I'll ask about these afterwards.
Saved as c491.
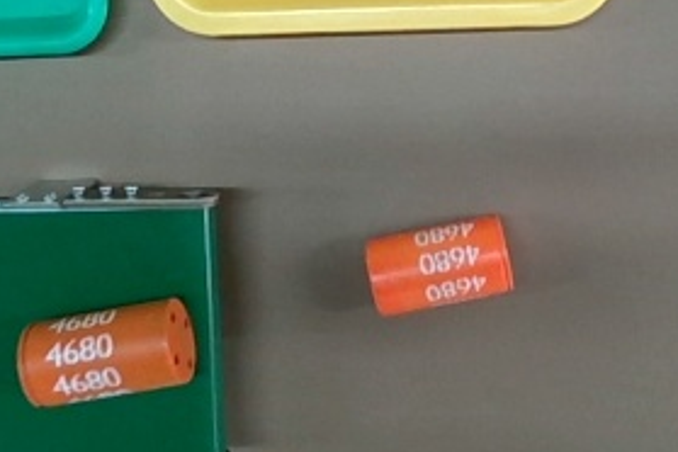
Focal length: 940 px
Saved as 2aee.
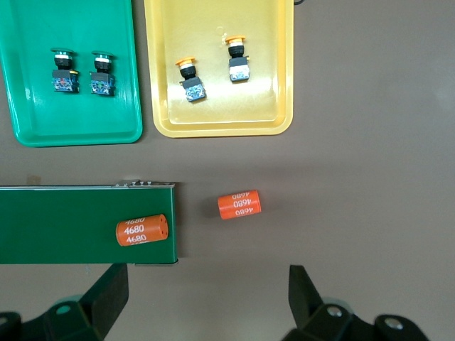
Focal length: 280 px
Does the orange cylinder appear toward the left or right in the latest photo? left
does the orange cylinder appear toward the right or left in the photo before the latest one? left
